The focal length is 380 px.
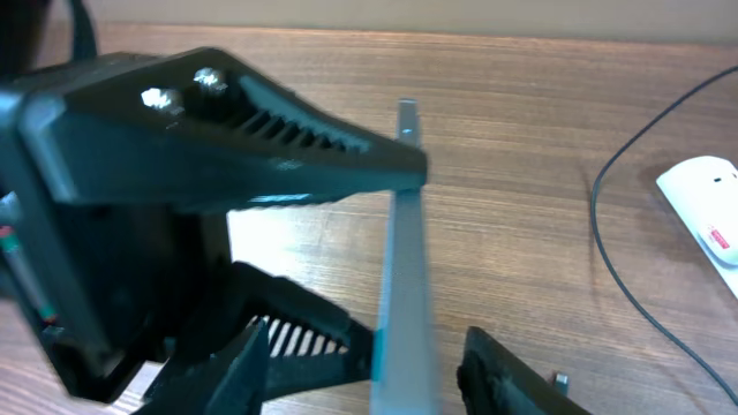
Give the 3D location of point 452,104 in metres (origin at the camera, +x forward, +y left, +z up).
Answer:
(0.471, -0.110, 0.128)

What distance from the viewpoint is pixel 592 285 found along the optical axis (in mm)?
364

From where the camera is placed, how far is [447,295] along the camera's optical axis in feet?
1.236

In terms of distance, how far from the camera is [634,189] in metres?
0.398

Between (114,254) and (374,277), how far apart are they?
0.307 metres

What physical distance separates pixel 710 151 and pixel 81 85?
54.8 centimetres

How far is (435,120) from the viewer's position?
0.463 metres

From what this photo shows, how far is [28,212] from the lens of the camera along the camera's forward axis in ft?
0.282

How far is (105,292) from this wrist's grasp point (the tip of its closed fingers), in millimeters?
73

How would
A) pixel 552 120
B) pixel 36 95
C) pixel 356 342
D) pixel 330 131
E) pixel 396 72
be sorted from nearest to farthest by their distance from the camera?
pixel 36 95
pixel 330 131
pixel 356 342
pixel 552 120
pixel 396 72

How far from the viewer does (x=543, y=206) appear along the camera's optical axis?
402 mm

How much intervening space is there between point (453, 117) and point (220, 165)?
41.6 cm

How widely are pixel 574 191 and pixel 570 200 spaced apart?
0.011 meters

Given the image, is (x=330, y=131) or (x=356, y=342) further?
(x=356, y=342)

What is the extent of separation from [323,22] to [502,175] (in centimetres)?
34.2

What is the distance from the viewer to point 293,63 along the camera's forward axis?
1.743 ft

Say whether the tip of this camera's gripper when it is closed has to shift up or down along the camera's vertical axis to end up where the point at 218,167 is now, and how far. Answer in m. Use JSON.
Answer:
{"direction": "up", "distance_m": 0.044}

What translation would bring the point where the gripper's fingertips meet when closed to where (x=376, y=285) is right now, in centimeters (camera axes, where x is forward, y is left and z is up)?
(29.4, -1.2, -4.7)

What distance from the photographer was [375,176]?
9.9 centimetres

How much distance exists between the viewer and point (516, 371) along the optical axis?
69mm

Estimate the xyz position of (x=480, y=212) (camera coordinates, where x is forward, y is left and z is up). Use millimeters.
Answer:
(409, -125, -7)

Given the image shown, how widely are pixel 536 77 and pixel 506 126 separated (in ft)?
0.280

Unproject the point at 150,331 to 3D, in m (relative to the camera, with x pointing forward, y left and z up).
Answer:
(0.126, 0.073, -0.043)

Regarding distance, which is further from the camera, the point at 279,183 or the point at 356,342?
the point at 356,342

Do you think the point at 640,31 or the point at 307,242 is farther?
the point at 640,31

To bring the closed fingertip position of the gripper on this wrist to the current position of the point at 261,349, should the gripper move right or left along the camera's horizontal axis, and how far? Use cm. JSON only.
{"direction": "left", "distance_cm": 2.5}

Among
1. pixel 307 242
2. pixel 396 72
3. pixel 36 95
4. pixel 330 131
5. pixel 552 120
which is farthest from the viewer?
pixel 396 72
